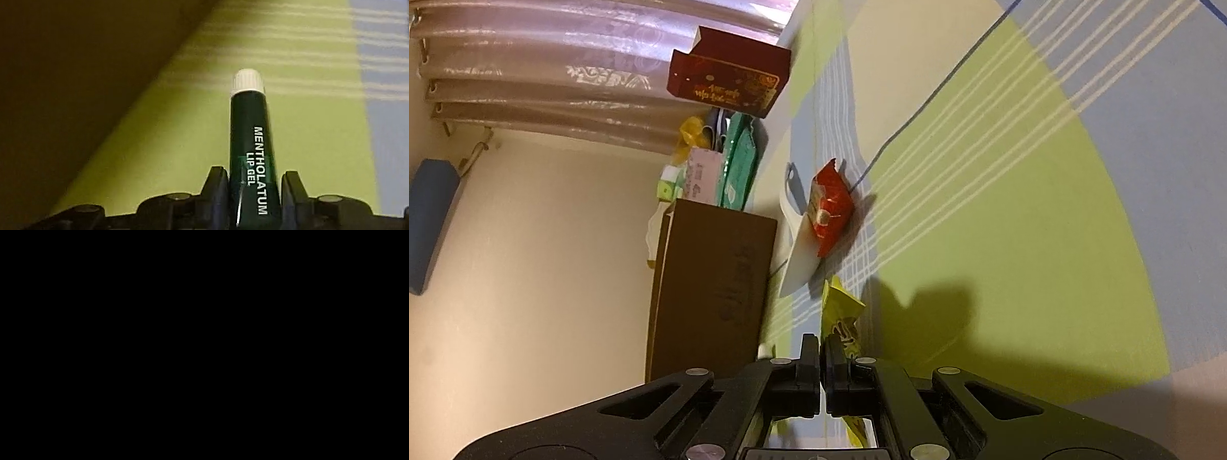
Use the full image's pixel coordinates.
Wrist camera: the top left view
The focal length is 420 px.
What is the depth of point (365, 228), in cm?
8.5
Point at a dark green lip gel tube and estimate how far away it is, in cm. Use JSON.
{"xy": [253, 135], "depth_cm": 16.0}
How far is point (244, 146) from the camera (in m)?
0.15
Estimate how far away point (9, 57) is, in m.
0.10
